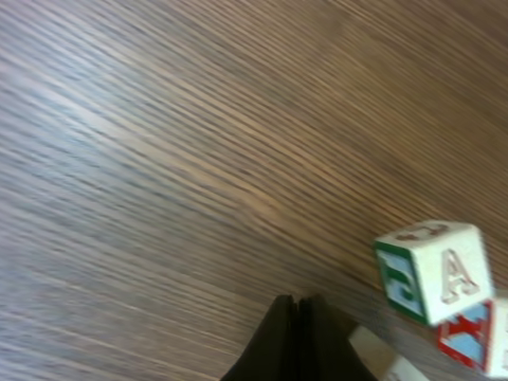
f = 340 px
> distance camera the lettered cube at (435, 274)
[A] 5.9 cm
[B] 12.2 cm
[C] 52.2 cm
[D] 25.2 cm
B
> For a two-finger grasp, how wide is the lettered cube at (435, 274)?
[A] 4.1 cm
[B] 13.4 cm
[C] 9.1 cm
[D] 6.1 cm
A
